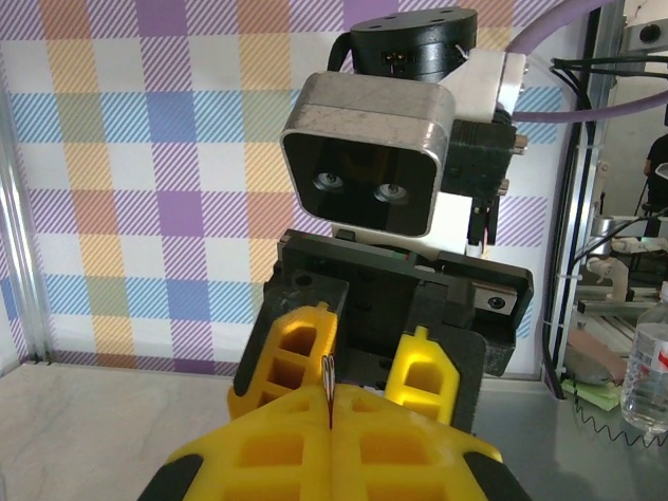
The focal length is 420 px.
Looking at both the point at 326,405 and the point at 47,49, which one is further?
the point at 47,49

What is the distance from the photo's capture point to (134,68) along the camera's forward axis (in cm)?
72.6

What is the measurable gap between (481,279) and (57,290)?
94.8cm

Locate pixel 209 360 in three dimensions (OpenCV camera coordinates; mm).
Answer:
(-261, 232, 864)

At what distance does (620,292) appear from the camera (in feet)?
3.730

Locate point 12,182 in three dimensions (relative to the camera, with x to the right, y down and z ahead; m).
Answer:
(-0.616, -0.131, 0.776)

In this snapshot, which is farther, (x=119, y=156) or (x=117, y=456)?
(x=119, y=156)

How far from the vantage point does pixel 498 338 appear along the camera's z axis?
0.526 feet

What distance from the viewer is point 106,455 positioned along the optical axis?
577mm

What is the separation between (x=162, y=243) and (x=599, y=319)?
1.055 m

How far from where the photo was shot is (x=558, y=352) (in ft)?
2.442

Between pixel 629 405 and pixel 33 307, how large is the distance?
1.112 m

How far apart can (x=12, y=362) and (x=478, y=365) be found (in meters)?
1.005

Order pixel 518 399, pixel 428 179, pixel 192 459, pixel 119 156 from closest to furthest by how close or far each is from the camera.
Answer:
pixel 192 459 < pixel 428 179 < pixel 518 399 < pixel 119 156

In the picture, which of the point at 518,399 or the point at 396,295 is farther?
the point at 518,399

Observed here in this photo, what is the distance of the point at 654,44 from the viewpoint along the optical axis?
57.3cm

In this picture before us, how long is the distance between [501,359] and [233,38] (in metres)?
0.708

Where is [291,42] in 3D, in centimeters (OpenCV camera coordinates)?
(-7.1, -34.5, 68.7)

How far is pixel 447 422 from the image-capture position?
0.377ft

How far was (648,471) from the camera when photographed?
0.563 meters

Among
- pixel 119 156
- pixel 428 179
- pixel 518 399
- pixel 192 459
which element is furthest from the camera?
pixel 119 156

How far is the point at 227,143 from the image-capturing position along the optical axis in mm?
746

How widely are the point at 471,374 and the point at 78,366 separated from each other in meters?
0.894
